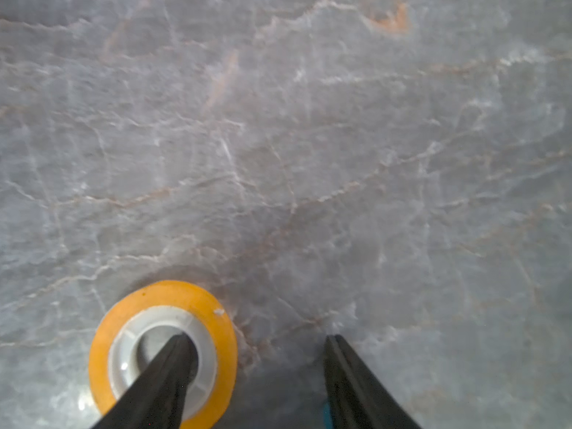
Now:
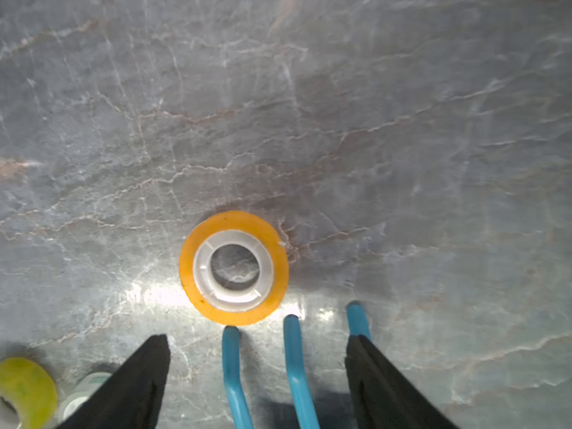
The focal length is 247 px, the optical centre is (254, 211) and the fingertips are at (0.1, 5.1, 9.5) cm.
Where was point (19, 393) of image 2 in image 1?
out of view
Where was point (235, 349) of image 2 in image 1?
out of view
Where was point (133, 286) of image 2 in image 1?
out of view
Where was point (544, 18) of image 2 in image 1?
[462, 86]
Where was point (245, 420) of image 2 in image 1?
out of view
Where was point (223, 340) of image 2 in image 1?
out of view
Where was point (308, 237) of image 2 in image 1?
[267, 331]
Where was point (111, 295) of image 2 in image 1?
out of view
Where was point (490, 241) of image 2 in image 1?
[474, 312]
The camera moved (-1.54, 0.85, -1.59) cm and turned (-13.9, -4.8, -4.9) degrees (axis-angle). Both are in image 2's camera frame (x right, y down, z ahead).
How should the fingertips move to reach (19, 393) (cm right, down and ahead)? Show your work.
Match in image 1: out of view, so can't triangulate
Depth by eye ~ 13.5 cm
Right of the camera ~ -12.9 cm
Down from the camera ~ 9.3 cm
Offset = (right, down, depth) - fingertips = (-12.9, 9.3, 13.5) - (0.1, 5.1, 9.5) = (-13.0, 4.2, 4.0) cm
If I closed now, would that point be between the fingertips? no
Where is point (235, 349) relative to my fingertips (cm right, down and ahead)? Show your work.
Match in image 1: out of view, so can't triangulate
Depth by eye ~ 12.7 cm
Right of the camera ~ -1.0 cm
Down from the camera ~ 6.6 cm
Offset = (right, down, depth) - fingertips = (-1.0, 6.6, 12.7) - (0.1, 5.1, 9.5) = (-1.1, 1.5, 3.2) cm
If I closed now, would that point be between the fingertips? no
